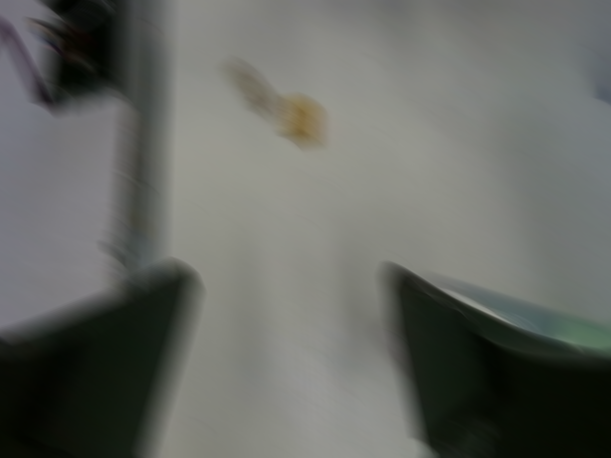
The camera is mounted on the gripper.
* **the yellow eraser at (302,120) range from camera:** 30 centimetres
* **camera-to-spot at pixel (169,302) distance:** 13 centimetres
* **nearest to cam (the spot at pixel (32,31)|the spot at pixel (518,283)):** the spot at pixel (518,283)
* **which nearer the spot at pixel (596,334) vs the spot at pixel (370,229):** the spot at pixel (596,334)
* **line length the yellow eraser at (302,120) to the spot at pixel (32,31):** 40 centimetres
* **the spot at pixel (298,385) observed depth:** 26 centimetres
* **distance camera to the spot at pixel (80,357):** 8 centimetres
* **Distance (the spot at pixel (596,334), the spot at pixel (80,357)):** 25 centimetres
